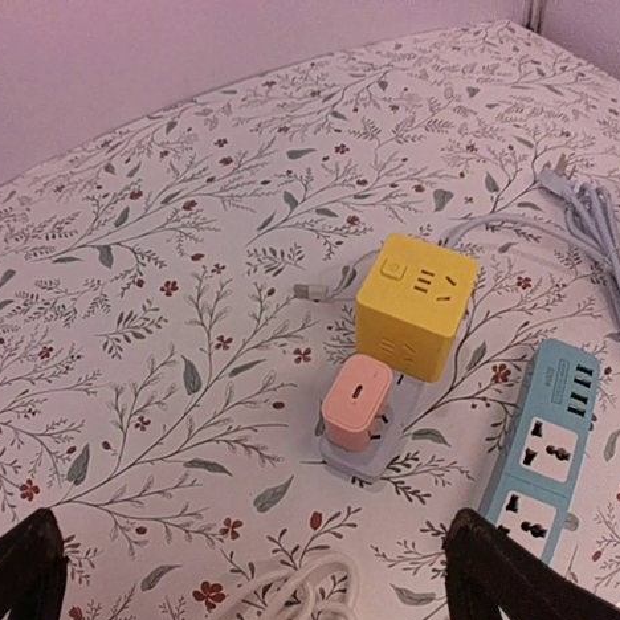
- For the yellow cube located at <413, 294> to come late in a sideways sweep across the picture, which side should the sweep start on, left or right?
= left
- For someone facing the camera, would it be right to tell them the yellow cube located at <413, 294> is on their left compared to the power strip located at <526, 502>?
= no
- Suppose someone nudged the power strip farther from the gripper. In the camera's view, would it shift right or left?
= right
